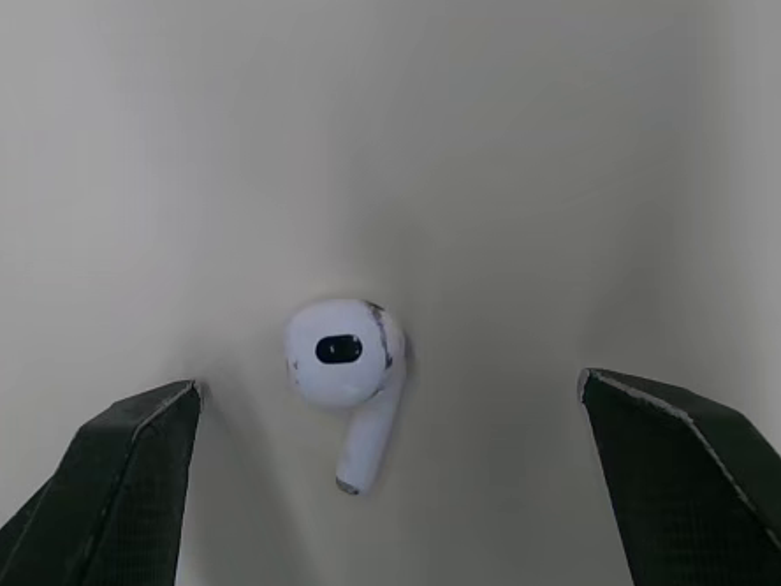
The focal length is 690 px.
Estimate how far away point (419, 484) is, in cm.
11.5
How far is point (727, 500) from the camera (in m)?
0.066
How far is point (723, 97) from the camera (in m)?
0.098
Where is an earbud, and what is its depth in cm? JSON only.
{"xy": [342, 349], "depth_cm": 10.3}
